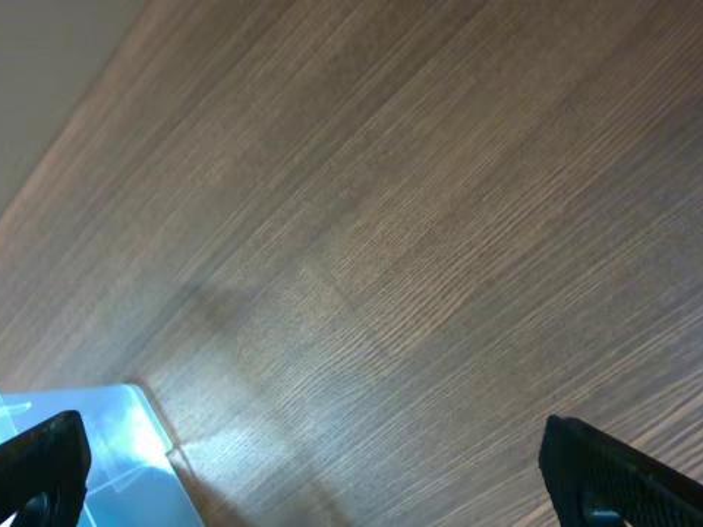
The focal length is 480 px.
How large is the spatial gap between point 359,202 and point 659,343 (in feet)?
0.671

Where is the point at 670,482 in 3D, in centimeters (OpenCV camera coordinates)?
(4.4, 3.0, 6.8)

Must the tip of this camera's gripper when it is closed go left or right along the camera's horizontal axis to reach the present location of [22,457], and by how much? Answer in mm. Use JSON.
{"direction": "left", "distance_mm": 46}

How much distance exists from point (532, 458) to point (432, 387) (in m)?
0.072

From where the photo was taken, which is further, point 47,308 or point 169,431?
point 47,308

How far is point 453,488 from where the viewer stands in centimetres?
31.1

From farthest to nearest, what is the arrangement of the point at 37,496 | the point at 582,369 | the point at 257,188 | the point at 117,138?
the point at 117,138
the point at 257,188
the point at 582,369
the point at 37,496

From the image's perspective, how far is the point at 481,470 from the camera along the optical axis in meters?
0.306

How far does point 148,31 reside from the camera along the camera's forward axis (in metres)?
0.430

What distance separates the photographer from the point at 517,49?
31.8cm

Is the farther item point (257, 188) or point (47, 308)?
point (47, 308)

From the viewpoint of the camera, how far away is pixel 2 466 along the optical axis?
67 mm

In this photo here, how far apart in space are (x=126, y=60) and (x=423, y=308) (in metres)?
0.362

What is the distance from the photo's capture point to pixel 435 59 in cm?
33.6

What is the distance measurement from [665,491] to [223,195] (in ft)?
1.200

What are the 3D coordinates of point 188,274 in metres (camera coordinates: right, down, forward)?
(-0.138, 0.009, 0.395)

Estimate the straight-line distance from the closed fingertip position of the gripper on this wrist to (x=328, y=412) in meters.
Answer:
0.260

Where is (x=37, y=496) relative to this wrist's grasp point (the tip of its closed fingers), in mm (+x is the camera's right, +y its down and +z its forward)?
(-47, 4, -20)

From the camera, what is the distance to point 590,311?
29.2cm

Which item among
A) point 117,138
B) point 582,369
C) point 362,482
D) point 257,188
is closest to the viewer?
point 582,369

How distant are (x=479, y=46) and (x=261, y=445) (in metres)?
0.329

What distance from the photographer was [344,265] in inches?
13.70

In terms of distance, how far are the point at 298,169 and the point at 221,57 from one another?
5.05 inches

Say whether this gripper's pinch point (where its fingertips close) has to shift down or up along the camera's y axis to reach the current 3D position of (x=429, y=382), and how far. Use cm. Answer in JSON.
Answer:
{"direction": "down", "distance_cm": 4.5}

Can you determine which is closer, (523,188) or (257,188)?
(523,188)

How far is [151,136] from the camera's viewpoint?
0.420 m

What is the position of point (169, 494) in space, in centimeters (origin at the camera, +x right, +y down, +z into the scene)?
(-14.0, 17.7, 35.5)
